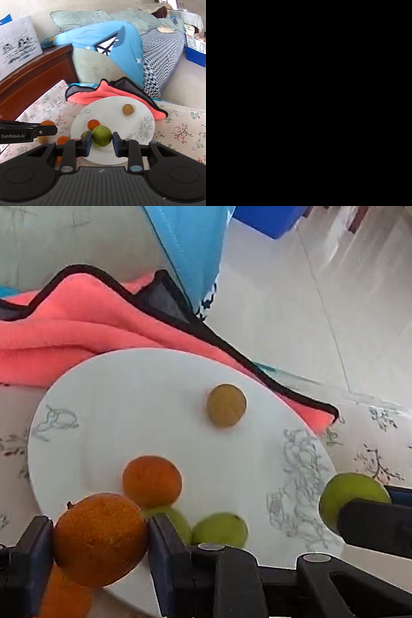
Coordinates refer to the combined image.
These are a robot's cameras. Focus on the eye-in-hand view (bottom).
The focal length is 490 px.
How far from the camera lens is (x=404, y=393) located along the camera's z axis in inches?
51.46

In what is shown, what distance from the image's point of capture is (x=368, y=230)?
8.745 ft

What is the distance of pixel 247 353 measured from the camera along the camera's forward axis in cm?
110.1

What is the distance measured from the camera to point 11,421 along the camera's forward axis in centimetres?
28.1

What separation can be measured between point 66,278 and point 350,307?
55.54 inches

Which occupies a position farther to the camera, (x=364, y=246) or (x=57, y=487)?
(x=364, y=246)

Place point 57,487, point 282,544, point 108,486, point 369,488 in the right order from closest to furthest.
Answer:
1. point 369,488
2. point 57,487
3. point 108,486
4. point 282,544

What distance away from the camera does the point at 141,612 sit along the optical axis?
224 mm

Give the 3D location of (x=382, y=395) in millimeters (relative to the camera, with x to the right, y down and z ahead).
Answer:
(475, -44, 1241)

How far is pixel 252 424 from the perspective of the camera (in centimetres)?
34.7

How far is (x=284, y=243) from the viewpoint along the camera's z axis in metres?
1.785

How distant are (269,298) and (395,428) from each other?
96.7 centimetres

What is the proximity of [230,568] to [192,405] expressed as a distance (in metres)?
0.248

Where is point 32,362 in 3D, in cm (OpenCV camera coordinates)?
(-11.3, -3.2, 30.3)

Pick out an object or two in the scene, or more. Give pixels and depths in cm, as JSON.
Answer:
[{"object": "white plate", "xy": [253, 434], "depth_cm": 34.3}, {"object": "tiled floor", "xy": [396, 323], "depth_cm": 169.2}, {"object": "brown round fruit", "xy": [226, 406], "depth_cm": 32.6}]

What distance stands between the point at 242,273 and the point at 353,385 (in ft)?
1.580

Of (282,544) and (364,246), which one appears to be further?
(364,246)

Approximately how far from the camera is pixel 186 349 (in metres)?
0.363
